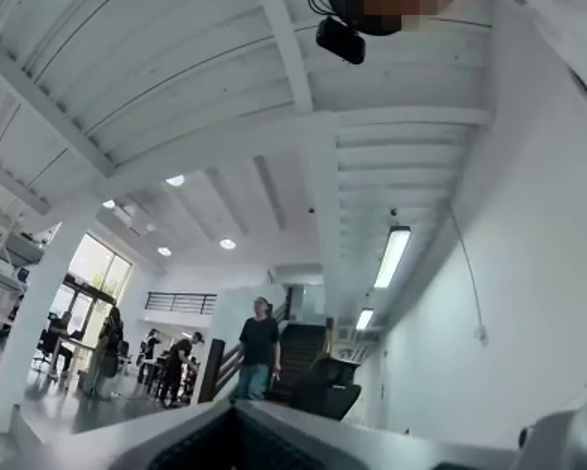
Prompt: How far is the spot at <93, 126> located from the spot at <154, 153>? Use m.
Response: 0.68

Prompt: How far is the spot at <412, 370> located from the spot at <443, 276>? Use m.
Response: 1.40

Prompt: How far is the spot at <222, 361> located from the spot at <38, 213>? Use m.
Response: 3.44

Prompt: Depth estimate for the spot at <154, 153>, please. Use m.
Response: 1.75

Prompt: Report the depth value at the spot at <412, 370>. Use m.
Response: 2.60

